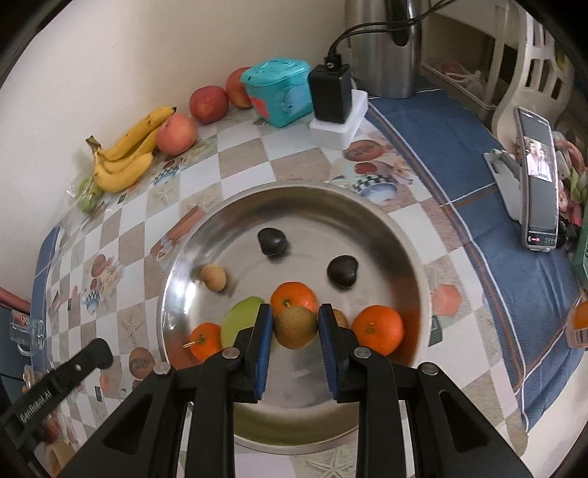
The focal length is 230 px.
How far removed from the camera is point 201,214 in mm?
258

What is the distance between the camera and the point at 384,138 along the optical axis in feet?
0.817

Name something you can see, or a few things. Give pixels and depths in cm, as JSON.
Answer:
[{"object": "green pear-like fruit", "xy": [239, 320], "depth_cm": 16.5}, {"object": "brown round fruit", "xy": [296, 326], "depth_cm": 11.8}, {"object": "teal box", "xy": [279, 92], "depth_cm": 23.9}, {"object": "small brown fruit", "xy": [214, 278], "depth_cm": 20.2}, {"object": "steel bowl", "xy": [401, 235], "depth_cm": 16.5}]

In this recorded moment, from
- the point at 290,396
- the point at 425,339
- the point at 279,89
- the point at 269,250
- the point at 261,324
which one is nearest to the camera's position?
the point at 261,324

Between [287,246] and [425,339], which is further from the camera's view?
[287,246]

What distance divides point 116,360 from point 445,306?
38.8cm

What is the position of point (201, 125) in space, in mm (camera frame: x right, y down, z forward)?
(-174, -241, 354)

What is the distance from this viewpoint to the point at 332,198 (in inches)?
7.78

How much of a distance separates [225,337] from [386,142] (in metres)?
0.283

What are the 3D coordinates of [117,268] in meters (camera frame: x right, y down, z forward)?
(-0.264, 0.023, 0.264)

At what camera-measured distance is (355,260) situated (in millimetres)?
184

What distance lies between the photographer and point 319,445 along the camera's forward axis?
0.117 m

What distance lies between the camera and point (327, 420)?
141 mm

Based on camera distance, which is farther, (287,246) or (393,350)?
(287,246)

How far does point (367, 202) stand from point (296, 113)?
0.638 ft

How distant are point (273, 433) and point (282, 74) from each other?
1.238 ft

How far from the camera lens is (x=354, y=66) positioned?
27.5cm

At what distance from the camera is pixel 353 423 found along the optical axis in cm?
12.5
